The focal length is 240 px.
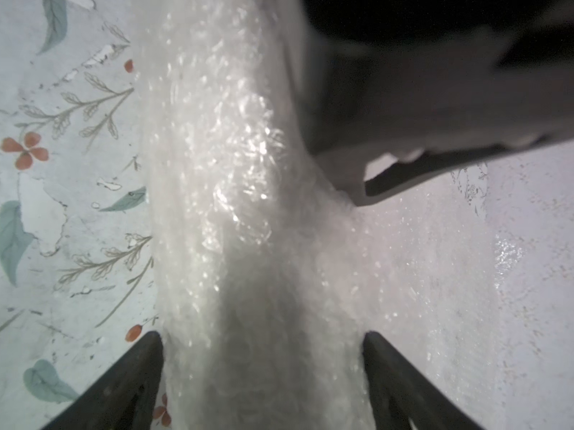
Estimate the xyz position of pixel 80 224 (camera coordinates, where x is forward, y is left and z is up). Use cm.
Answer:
(10.2, 9.7, -0.4)

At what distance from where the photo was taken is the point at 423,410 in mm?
67

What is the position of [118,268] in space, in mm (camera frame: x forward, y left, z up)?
(111, 83, -25)

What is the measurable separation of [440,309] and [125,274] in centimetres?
33.1

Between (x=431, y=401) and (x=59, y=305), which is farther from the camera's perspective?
(x=59, y=305)

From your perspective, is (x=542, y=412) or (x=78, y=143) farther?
(x=542, y=412)

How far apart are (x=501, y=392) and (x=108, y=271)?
518mm

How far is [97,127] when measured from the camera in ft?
0.355

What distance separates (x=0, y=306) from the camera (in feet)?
0.280

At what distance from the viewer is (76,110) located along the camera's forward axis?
103mm

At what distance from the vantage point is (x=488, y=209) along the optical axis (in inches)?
16.87

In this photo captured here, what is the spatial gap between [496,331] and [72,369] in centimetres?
51.0

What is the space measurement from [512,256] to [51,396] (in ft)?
1.836

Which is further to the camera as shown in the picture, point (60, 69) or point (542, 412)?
point (542, 412)

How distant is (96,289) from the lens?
0.105 m

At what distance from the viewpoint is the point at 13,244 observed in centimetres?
8.8

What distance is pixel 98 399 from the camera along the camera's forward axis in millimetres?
59

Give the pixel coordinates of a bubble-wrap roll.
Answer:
(248, 223)
